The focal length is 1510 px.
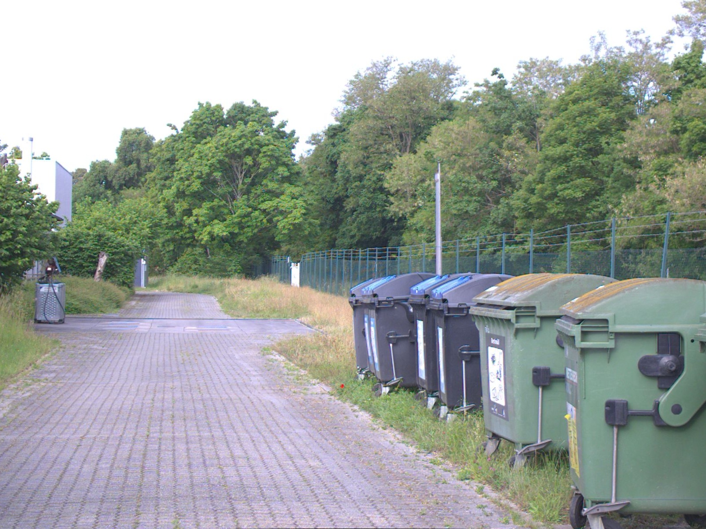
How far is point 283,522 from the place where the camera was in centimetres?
884

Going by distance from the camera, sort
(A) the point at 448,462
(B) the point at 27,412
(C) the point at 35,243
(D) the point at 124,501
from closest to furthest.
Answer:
1. (D) the point at 124,501
2. (A) the point at 448,462
3. (B) the point at 27,412
4. (C) the point at 35,243

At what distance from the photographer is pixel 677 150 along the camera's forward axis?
62.0 m

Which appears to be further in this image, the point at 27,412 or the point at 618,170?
the point at 618,170

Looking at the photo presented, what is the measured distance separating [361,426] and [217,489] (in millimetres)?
5110

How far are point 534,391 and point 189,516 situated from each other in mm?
2663

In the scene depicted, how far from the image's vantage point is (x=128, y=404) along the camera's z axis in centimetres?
1712

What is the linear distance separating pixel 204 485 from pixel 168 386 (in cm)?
1012

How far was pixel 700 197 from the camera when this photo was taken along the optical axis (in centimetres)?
4817

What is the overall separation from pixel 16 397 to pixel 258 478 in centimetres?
779

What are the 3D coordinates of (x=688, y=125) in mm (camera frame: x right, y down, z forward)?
(12673, -5228, 57245)

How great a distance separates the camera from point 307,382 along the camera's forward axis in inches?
857

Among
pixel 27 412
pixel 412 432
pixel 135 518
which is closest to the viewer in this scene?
pixel 135 518

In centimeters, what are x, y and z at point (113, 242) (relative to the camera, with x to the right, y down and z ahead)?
(-1095, -101, 6897)

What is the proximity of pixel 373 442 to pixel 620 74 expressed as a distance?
193ft

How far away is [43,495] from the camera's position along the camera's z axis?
393 inches

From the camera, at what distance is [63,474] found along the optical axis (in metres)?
11.0

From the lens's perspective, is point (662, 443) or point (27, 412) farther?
point (27, 412)

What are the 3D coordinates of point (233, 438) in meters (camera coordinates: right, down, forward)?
(-1.06, 1.53, 13.36)

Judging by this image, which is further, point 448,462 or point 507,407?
point 448,462

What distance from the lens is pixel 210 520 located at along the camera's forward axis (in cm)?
878

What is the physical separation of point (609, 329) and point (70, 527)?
10.7 ft

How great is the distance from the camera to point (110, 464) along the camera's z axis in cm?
1145
